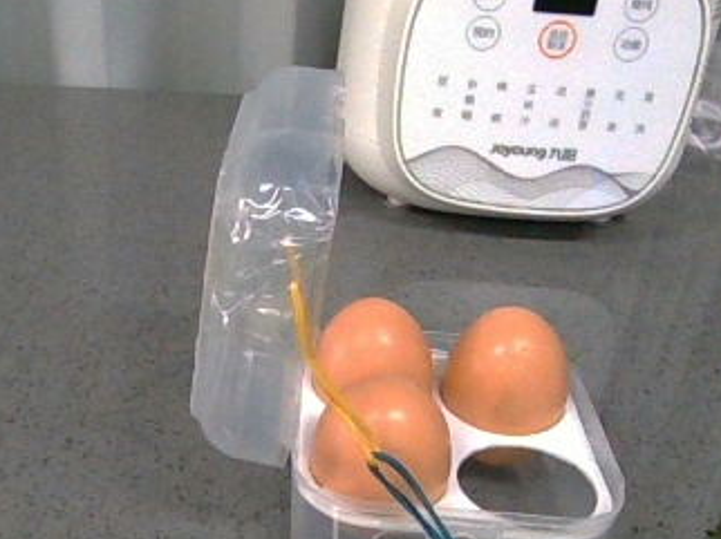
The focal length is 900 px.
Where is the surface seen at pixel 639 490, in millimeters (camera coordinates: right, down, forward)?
(101, 82, 335)

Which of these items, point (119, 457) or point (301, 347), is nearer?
point (301, 347)

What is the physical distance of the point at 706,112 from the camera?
2.343 ft

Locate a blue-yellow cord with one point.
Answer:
(390, 488)

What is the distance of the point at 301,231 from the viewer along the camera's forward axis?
20.5cm

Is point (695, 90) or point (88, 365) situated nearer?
point (88, 365)

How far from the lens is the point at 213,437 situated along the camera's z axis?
0.812 ft

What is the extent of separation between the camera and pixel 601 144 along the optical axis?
0.500 m

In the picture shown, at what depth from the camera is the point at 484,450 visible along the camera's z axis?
0.942 feet

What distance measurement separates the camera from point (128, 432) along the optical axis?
1.063 ft

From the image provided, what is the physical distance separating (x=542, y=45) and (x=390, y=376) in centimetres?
26.1

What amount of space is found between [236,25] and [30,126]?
18.7cm

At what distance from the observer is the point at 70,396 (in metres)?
0.341

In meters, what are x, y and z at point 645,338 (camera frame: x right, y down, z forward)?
(0.135, 0.034, 0.446)

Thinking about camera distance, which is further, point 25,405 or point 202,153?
point 202,153

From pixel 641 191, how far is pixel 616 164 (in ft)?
0.077

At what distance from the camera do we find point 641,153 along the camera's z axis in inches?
19.88

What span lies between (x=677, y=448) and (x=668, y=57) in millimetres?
214
